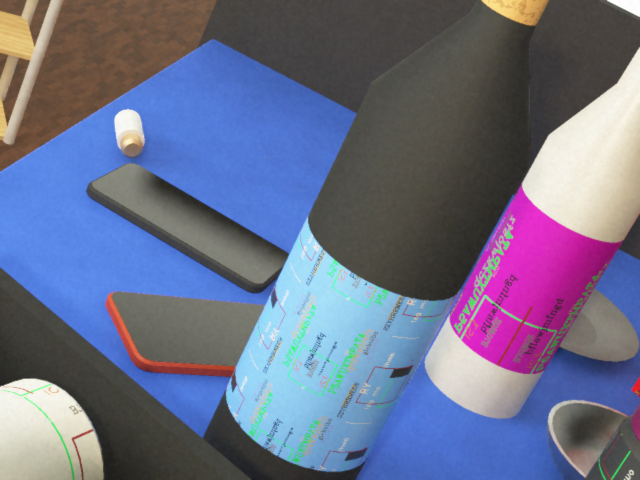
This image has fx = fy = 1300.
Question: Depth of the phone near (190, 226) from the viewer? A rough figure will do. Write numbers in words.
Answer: nine hundred thirty-four millimetres

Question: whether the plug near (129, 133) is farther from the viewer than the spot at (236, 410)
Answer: yes

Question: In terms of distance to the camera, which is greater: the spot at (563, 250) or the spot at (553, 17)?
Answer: the spot at (553, 17)

